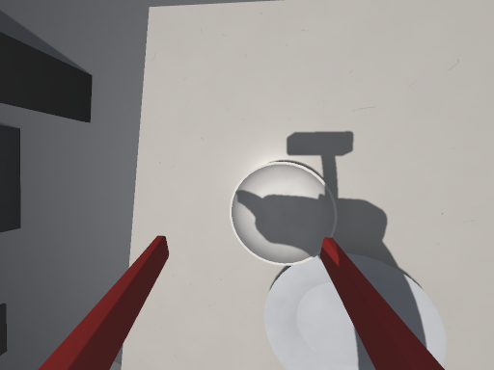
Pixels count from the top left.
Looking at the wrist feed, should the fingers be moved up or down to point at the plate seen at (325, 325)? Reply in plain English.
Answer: From the wrist cam's viewpoint, getting the tool on the plate seen at (325, 325) means going down.
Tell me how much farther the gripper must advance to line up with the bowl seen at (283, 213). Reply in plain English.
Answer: Counting only the direction the gripper points, the bowl seen at (283, 213) is ahead of the jaw tips by 13.0 cm.
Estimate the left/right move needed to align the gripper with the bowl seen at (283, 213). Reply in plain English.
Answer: Lining my fingers up with the bowl seen at (283, 213) takes a sideways move of 5.3 cm to the right.
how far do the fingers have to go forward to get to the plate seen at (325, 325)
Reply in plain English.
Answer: Projected onto the approach axis, the distance from the fingertips to the plate seen at (325, 325) comes to 6.9 cm.
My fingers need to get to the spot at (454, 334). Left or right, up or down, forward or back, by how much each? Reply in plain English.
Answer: My fingers reach the spot at (454, 334) once I move 25.9 cm to the right, 17.7 cm down and 4.4 cm forward.
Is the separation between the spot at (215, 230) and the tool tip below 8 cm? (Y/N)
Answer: N
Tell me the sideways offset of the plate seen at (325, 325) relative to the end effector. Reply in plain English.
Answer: The lateral offset of the plate seen at (325, 325) from the gripper fingertips is 11.4 cm to the right.
